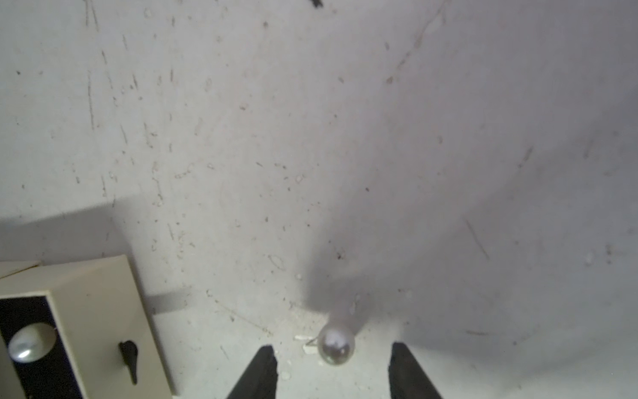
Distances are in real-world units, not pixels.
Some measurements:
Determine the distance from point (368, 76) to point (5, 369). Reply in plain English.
approx 212 millimetres
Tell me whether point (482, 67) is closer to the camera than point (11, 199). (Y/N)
Y
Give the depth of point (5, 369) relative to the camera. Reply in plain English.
Somewhere near 148 millimetres.
